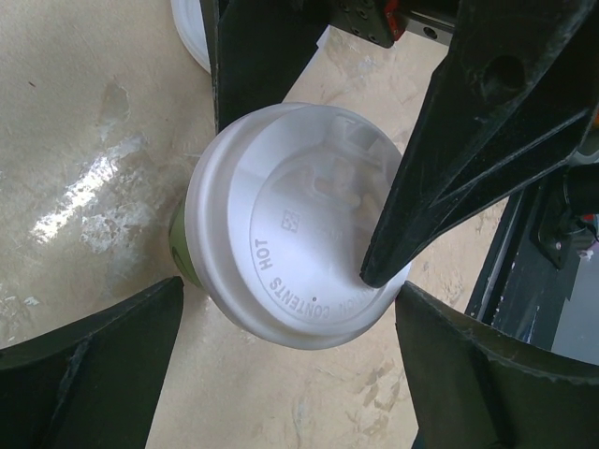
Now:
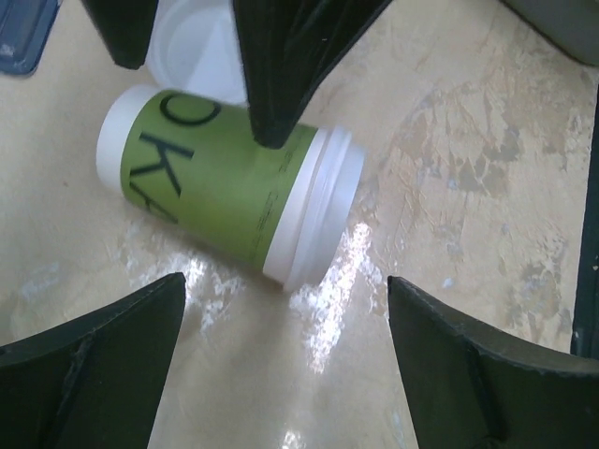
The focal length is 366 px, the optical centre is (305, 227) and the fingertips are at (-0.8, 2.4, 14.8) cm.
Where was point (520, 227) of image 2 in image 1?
[437, 268]
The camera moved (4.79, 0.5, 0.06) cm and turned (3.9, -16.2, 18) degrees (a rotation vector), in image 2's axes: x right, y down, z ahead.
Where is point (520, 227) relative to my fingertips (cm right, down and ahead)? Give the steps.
Match in image 1: (437, 268)
Lens distortion: small
Without the rotation = (437, 268) rotated by (-3.9, 16.2, -18) degrees = (583, 234)
Disparity in x = 583 - 520 = 63 px
Pixels from centre = 583 - 305 = 278 px
Depth = (focal length * move right - pixels from centre * move ahead) / disparity = (366 * 4.79 - 278 * 0.06) / 63 = (1753.14 - 16.68) / 63 = 1736.46 / 63 = 27.6 cm
Right of the camera: about 16.5 cm
Down from the camera: about 0.0 cm
From the fingertips = (right, down, depth) - fingertips = (16.5, 0.0, 27.6) - (-0.8, 2.4, 14.8) = (17.3, -2.4, 12.8) cm
Between the fingers? no
